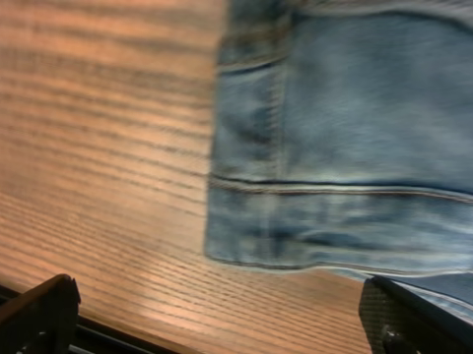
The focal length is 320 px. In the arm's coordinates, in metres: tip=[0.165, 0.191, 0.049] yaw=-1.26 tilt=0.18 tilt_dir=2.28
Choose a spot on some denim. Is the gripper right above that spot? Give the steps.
Denim: pixel (373, 178)
Spot straight below the gripper: (240, 194)
Offset right in the image ≈ 0.054 m
Offset up in the image ≈ 0.012 m
Image right, in the arm's axes = (cos(yaw), sin(yaw)) = (cos(-1.26), sin(-1.26)) = (0.306, -0.952)
Image up, in the arm's axes = (-sin(yaw), cos(yaw)) = (0.952, 0.306)
Move = offset right × image right + offset up × image up = 0.054 × (0.306, -0.952) + 0.012 × (0.952, 0.306) = (0.028, -0.048) m
New position = tip + move = (0.165, 0.191) + (0.028, -0.048) = (0.193, 0.143) m
Length of the move = √(0.028² + (-0.048)²) = 0.056 m
Lined up (within 0.02 m)? 0.056 ≥ 0.02, so no
